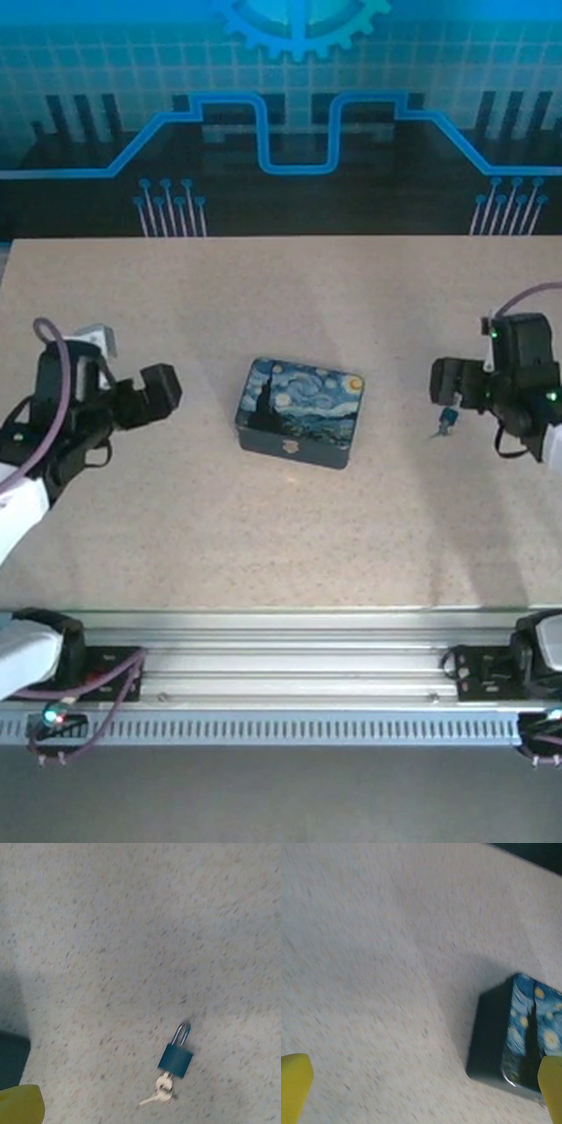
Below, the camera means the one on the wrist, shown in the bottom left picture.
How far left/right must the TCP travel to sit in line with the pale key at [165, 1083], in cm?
left 0.7
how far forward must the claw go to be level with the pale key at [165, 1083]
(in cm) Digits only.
11.1
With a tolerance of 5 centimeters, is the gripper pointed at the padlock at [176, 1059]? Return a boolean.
False
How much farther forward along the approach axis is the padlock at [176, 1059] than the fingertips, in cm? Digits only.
11.7
